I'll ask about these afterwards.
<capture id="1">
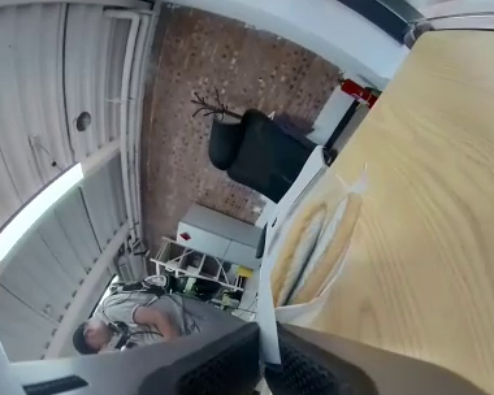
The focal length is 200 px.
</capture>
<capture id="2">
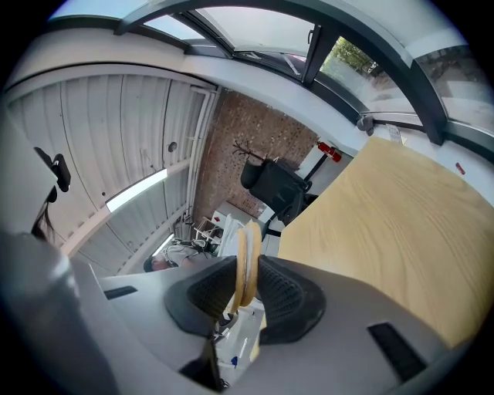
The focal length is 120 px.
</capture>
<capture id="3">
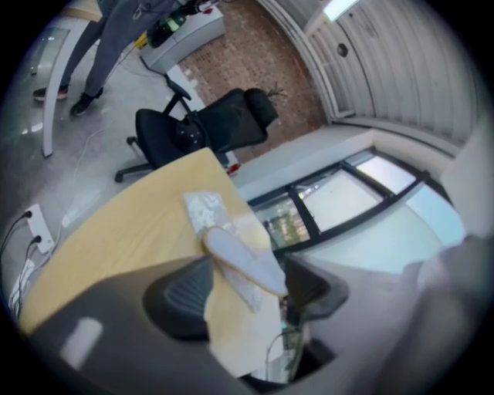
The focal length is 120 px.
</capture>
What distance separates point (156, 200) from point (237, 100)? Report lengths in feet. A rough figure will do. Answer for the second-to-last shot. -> 10 ft.
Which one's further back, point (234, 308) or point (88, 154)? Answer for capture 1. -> Point (234, 308).
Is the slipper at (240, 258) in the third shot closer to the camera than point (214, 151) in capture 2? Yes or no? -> Yes.
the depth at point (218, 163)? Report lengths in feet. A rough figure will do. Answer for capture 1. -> 4 ft.
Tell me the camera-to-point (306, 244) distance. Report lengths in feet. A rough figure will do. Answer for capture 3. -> 3 ft.
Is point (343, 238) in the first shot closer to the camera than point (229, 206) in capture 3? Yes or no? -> Yes.
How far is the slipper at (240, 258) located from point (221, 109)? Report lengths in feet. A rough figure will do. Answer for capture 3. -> 3 ft.
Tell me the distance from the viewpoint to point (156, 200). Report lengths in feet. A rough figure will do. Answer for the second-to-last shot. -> 8 ft.
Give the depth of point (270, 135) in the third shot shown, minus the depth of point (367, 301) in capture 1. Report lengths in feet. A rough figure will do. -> 7 ft.
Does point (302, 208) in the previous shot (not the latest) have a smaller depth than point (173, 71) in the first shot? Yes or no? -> Yes.
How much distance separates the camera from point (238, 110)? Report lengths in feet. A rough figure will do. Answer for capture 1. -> 8 ft.
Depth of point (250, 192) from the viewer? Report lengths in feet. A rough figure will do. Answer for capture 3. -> 5 ft.
